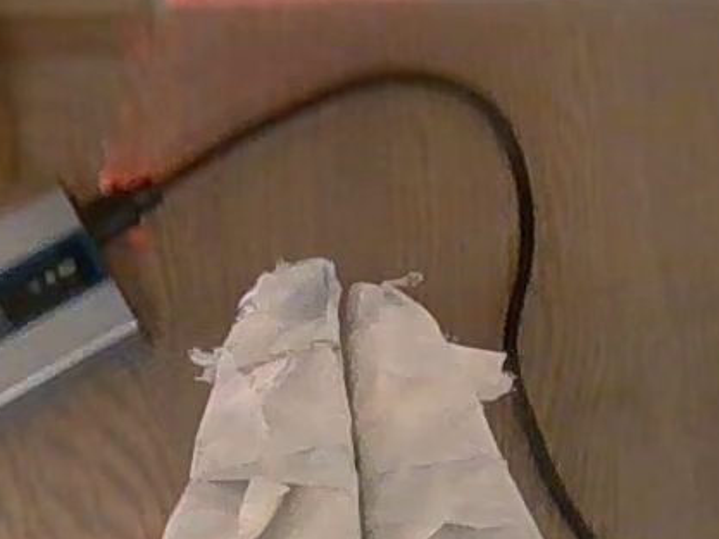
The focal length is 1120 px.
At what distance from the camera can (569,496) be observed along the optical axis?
65.1 cm

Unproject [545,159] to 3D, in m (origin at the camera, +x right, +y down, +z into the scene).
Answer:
(0.111, -0.067, 0.710)

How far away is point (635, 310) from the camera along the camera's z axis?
2.247 feet

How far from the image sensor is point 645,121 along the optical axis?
720mm

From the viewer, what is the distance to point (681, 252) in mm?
697

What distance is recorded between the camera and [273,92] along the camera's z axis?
71.4 centimetres

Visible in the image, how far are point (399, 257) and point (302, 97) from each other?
0.121m

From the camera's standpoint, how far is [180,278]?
67.8 centimetres

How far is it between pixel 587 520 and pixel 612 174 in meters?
0.211

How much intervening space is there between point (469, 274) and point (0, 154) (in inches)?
11.42

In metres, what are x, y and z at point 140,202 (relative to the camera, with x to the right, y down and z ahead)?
(-0.134, -0.041, 0.672)

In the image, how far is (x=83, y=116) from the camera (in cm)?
70.5

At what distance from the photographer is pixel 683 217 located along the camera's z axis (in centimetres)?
70.3

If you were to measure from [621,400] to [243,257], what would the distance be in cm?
23.7

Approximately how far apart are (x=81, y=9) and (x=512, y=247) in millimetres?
301

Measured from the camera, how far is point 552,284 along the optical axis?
0.687m

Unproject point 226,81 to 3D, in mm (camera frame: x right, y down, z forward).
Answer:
(-86, -119, 714)

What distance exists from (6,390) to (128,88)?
216 mm
